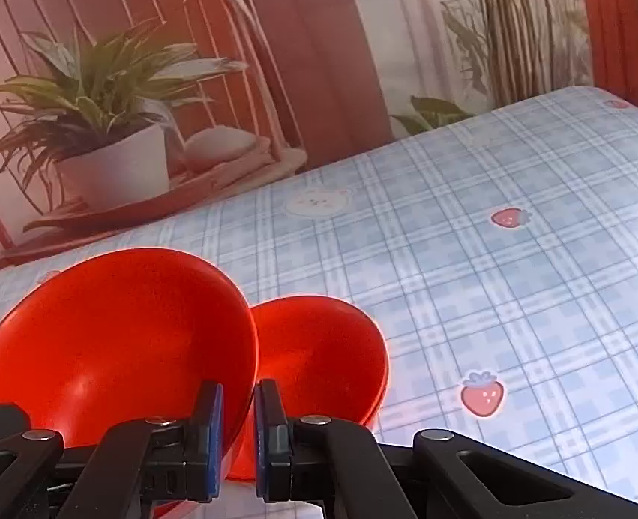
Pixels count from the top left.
[request] What's the depth of the spot at (389, 415) in this frame, in centimetres?
[reply] 30.8cm
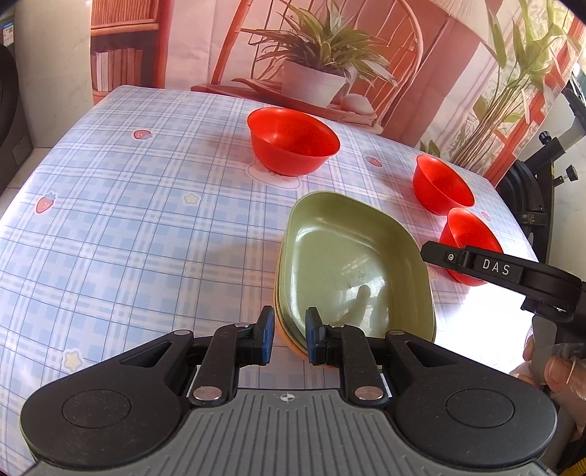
[request] What's the depth of the spot at (325, 376) in this frame, in centimetres?
[reply] 20.1cm
